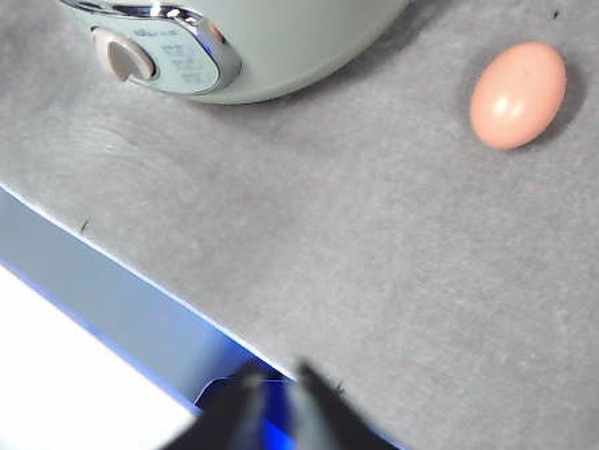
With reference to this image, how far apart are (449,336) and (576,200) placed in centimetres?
9.6

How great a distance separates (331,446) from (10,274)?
0.388 meters

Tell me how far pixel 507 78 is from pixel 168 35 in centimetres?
17.3

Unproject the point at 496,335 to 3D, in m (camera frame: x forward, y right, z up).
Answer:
(0.312, 0.100, -0.057)

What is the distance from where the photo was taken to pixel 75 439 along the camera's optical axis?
1.171ft

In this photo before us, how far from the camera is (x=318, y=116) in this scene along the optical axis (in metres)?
0.390

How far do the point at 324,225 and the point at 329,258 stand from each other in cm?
2.2

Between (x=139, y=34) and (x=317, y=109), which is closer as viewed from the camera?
(x=139, y=34)

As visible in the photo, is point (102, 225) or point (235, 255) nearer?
point (235, 255)

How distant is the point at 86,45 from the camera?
48.1cm

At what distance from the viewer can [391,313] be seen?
0.333 metres

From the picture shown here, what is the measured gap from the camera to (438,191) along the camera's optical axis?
0.348 meters

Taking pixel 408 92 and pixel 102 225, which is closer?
pixel 408 92

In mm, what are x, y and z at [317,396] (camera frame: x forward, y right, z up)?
(107, 3, -31)

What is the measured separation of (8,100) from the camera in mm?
490

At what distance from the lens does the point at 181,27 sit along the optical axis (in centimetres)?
30.4

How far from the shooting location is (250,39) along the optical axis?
32.3cm
